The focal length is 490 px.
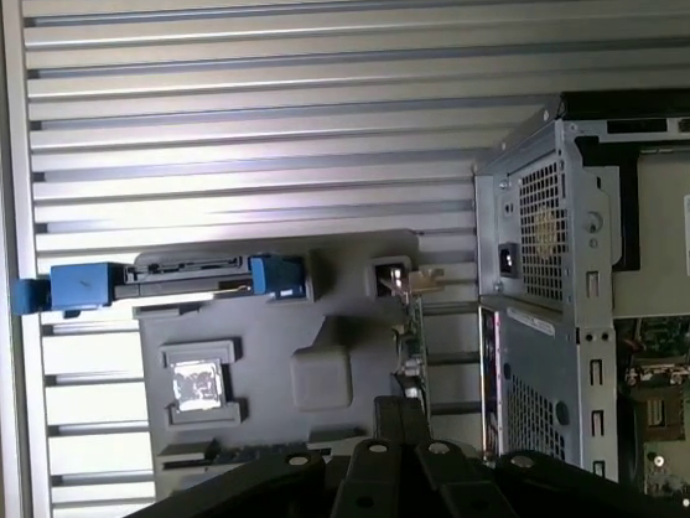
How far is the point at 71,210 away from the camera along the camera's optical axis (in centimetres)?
38.6

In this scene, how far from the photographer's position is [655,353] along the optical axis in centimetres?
35.9

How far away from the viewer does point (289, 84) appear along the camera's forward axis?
0.38 m

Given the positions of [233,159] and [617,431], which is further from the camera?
[233,159]

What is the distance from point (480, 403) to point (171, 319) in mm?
246

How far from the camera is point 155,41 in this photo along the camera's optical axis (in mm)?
382

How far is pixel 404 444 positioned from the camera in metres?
0.12

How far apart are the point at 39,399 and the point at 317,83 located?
329mm

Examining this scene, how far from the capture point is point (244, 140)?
38.1 cm

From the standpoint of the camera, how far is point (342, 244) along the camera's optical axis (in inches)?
14.76

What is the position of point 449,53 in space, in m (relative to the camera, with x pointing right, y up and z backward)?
(0.080, 0.158, -0.373)

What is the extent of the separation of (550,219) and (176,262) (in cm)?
19.4

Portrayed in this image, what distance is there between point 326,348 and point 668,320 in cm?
28.0

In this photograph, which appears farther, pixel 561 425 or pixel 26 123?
pixel 26 123

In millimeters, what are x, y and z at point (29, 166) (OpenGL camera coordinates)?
(-246, 72, -387)

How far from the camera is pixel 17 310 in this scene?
8.60 inches

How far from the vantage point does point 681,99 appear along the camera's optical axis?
20.7 cm

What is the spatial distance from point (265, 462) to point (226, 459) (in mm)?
290

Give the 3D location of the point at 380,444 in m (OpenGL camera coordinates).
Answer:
(0.009, -0.045, -0.117)

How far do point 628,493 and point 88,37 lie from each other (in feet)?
1.46

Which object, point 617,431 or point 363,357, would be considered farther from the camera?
point 363,357
